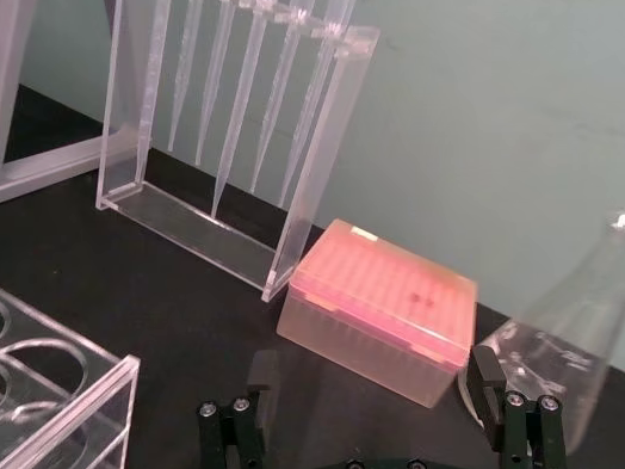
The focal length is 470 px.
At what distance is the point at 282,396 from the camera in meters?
0.276

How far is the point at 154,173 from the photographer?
1.448ft

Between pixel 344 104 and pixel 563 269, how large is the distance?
0.548 m

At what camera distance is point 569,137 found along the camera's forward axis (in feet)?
1.954

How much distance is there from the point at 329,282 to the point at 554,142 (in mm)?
476

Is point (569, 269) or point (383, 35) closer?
point (383, 35)

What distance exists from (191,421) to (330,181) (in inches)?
21.38

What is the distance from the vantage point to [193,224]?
37.9cm

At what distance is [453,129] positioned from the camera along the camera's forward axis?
2.119 feet

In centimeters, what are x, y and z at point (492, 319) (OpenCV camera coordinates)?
(16.2, 7.6, 41.7)

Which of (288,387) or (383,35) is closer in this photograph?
(288,387)

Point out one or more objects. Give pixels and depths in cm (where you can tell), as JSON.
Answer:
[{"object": "pink tip box", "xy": [381, 316], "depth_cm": 27.9}, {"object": "conical flask", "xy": [577, 337], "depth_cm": 25.8}, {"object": "clear holder", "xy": [321, 167]}]

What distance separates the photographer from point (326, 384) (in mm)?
291

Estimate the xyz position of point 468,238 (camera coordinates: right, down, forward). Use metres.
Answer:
(0.240, 0.006, 0.712)

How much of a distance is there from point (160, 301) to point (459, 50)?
1.638 feet

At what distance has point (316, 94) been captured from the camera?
11.40 inches

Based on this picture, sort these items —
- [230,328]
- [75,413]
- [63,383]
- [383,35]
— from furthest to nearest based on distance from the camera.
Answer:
[383,35], [230,328], [63,383], [75,413]

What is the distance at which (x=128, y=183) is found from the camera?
1.238 ft
